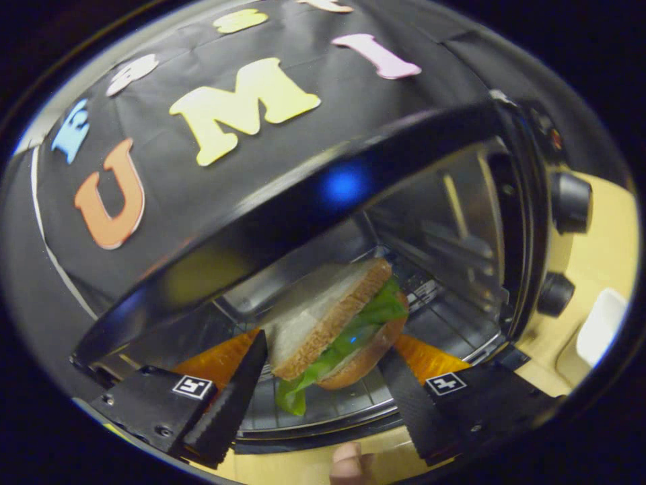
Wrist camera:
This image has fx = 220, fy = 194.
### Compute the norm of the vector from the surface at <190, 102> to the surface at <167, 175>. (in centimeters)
~25.5 centimeters

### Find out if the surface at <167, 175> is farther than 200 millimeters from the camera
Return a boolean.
True

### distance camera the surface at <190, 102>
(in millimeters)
~391 millimeters

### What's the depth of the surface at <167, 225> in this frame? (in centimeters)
~43.6 centimeters

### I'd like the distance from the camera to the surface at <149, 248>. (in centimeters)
~42.2 centimeters

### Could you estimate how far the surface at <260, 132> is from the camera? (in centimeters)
~45.2 centimeters

